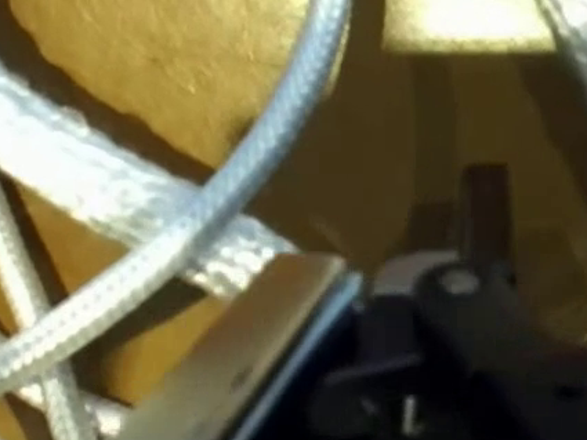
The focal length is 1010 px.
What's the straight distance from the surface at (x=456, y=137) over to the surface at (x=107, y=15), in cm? 6.9 cm
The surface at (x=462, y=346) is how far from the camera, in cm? 10.4 cm
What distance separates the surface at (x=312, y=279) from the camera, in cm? 12.3 cm
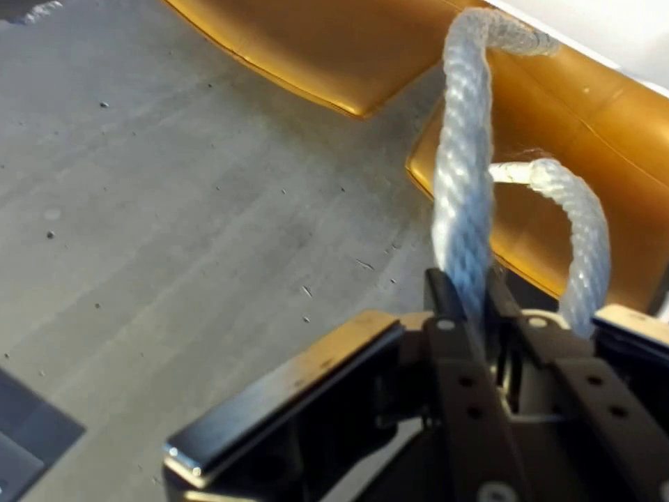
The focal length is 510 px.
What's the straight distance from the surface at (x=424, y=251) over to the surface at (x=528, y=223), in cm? 14.4 cm
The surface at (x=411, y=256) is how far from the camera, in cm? 68.8 cm
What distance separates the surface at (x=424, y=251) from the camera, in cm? 70.0 cm
